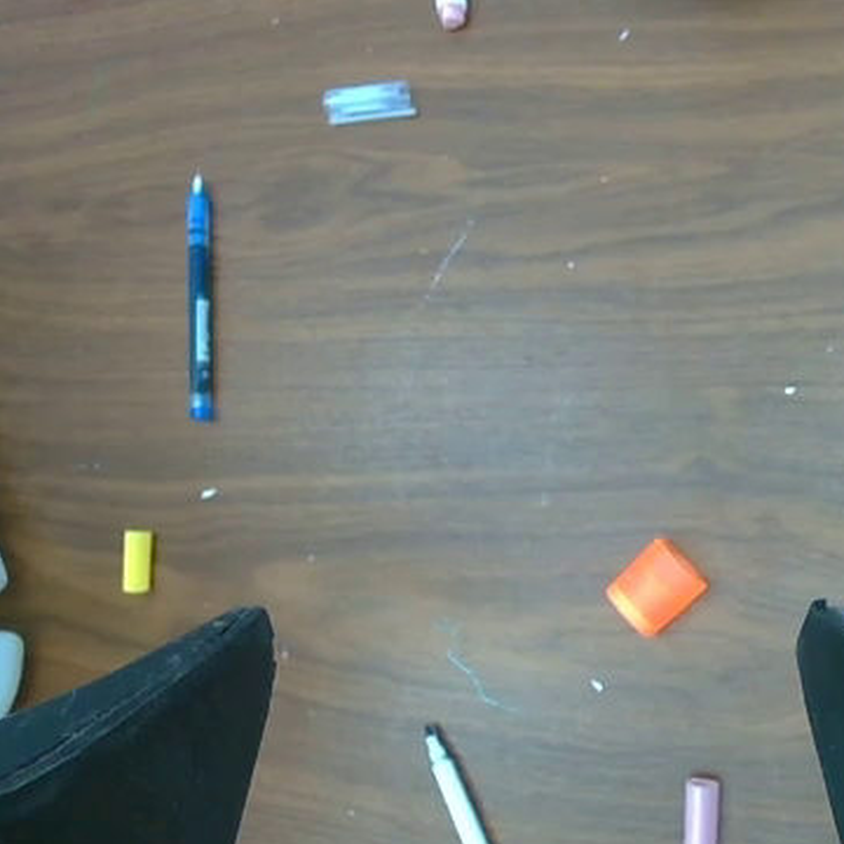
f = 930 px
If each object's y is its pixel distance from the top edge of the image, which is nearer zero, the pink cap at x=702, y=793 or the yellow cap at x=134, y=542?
The yellow cap.

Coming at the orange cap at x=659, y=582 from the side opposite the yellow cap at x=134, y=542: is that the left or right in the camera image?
Right.

